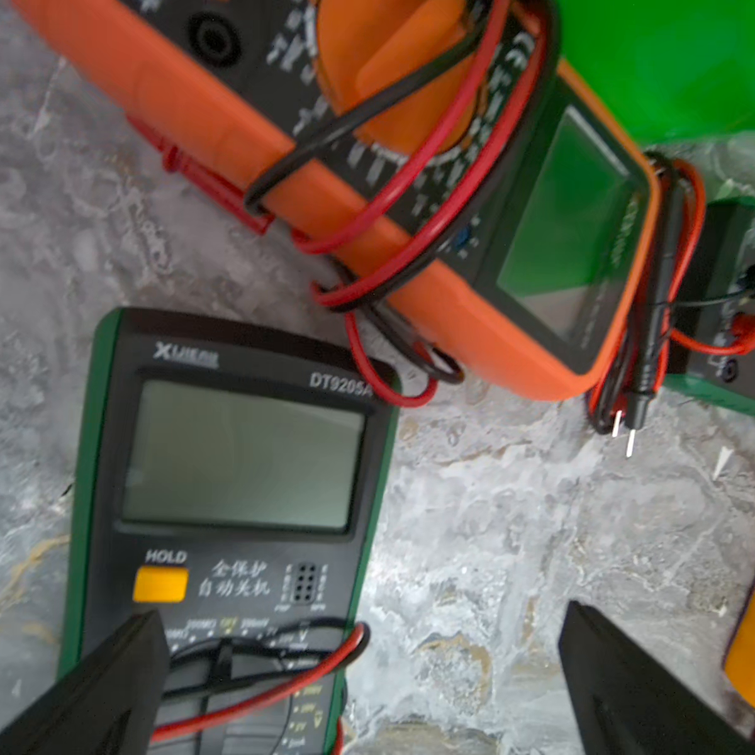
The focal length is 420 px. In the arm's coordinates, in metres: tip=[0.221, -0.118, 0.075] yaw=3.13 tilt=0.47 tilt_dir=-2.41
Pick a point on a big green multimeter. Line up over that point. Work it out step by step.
Big green multimeter: pixel (237, 428)
Where the gripper would land: (323, 546)
Offset right in the picture ≈ -0.022 m
Offset up in the picture ≈ 0.036 m
Picture right, in the arm's axes = (cos(yaw), sin(yaw)) = (cos(3.13), sin(3.13)) = (-1.000, 0.012)
Picture up, in the arm's axes = (-sin(yaw), cos(yaw)) = (-0.012, -1.000)
Move = offset right × picture right + offset up × picture up = -0.022 × (-1.000, 0.012) + 0.036 × (-0.012, -1.000) = (0.022, -0.036) m
New position = tip + move = (0.221, -0.118) + (0.022, -0.036) = (0.243, -0.154) m
Length of the move = √(0.022² + (-0.036)²) = 0.042 m
Lined up before moving (within 0.02 m)? 0.042 ≥ 0.02, so no
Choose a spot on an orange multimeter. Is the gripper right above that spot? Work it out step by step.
Orange multimeter: pixel (233, 74)
Where the gripper would land: (323, 546)
Offset right in the picture ≈ -0.022 m
Offset up in the picture ≈ 0.108 m
Picture right, in the arm's axes = (cos(yaw), sin(yaw)) = (cos(3.13), sin(3.13)) = (-1.000, 0.012)
Picture up, in the arm's axes = (-sin(yaw), cos(yaw)) = (-0.012, -1.000)
Move = offset right × picture right + offset up × picture up = -0.022 × (-1.000, 0.012) + 0.108 × (-0.012, -1.000) = (0.021, -0.108) m
New position = tip + move = (0.221, -0.118) + (0.021, -0.108) = (0.242, -0.226) m
Length of the move = √(0.021² + (-0.108)²) = 0.110 m
Lined up (within 0.02 m)? 0.110 ≥ 0.02, so no
